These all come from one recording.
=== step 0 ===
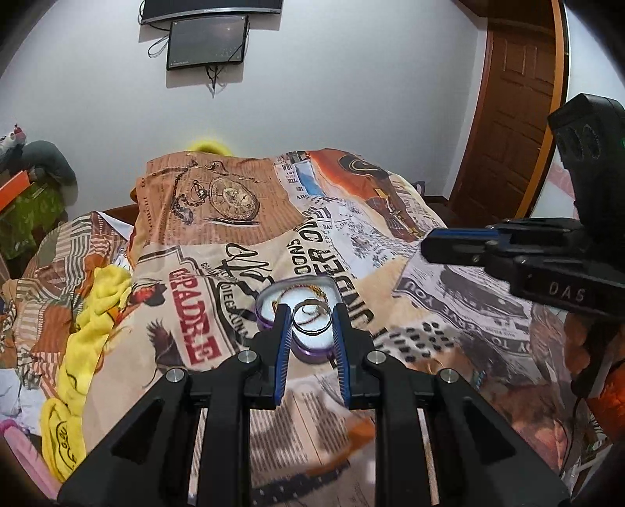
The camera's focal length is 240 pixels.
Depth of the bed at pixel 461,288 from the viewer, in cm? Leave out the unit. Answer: 31.0
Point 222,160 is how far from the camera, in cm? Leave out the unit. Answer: 60.2
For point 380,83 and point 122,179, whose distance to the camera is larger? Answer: point 380,83
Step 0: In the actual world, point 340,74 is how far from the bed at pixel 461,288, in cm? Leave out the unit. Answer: 138.0
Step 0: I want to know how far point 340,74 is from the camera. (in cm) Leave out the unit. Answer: 113.3
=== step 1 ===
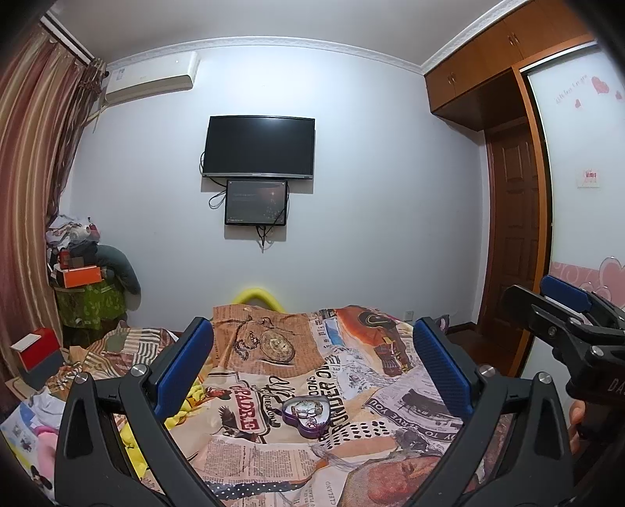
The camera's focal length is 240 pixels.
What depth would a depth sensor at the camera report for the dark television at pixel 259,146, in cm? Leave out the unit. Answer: 142.3
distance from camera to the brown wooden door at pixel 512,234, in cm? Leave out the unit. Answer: 155.1
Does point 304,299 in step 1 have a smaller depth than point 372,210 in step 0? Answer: no
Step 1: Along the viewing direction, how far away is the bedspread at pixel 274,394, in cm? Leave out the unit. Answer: 48.8
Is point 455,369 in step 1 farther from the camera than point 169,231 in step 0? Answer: no
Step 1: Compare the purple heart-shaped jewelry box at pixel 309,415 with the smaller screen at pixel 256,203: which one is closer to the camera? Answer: purple heart-shaped jewelry box
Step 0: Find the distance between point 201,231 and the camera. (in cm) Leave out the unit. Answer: 43.9
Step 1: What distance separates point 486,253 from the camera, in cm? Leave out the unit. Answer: 188.1
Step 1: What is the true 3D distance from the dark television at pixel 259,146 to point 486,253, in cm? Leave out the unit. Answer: 217.9
